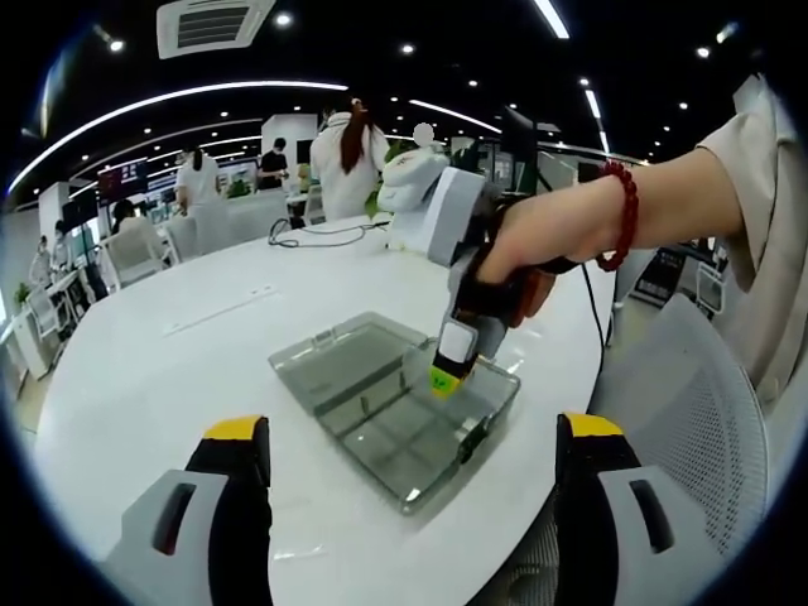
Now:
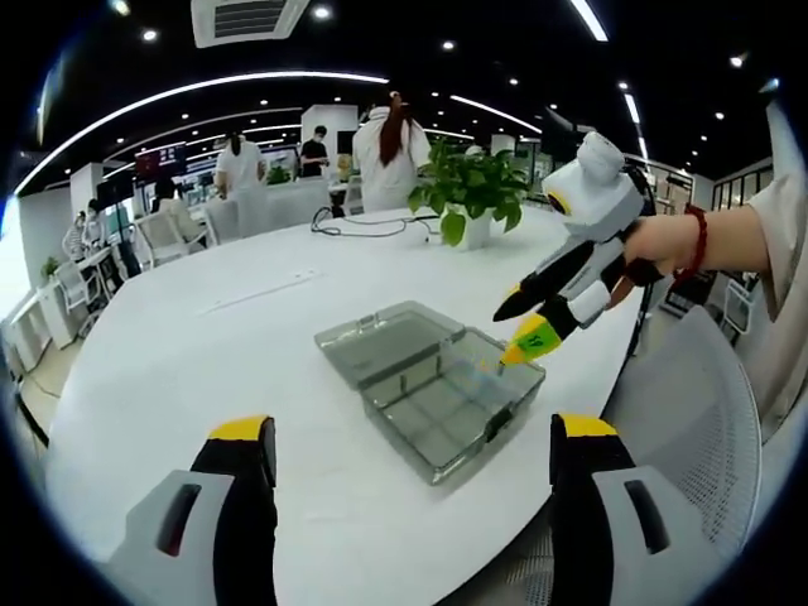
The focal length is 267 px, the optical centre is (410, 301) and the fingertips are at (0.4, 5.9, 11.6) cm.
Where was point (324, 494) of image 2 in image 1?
[291, 531]
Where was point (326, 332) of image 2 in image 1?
[280, 353]
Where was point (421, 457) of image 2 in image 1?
[386, 488]
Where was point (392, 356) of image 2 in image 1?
[351, 375]
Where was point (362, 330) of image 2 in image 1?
[319, 347]
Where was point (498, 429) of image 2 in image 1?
[473, 449]
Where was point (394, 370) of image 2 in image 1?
[355, 391]
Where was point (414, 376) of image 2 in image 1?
[376, 396]
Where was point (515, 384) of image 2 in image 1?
[489, 395]
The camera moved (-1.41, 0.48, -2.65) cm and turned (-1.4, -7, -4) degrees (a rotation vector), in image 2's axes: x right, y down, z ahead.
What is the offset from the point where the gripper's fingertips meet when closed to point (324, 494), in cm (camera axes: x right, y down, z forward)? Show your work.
In image 1: (291, 531)
Lens distortion: too large to triangulate
Depth ≈ 17.3 cm
Right of the camera ≈ -7.3 cm
Down from the camera ≈ 16.3 cm
Offset = (right, down, depth) - fingertips = (-7.3, 16.3, 17.3) - (0.4, 5.9, 11.6) = (-7.7, 10.4, 5.7) cm
Would the fingertips close on that exact spot? no
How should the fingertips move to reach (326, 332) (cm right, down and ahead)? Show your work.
In image 1: (280, 353)
Lens distortion: too large to triangulate
Depth ≈ 33.1 cm
Right of the camera ≈ -10.9 cm
Down from the camera ≈ 4.0 cm
Offset = (right, down, depth) - fingertips = (-10.9, 4.0, 33.1) - (0.4, 5.9, 11.6) = (-11.3, -1.9, 21.5) cm
Would the fingertips close on that exact spot? no
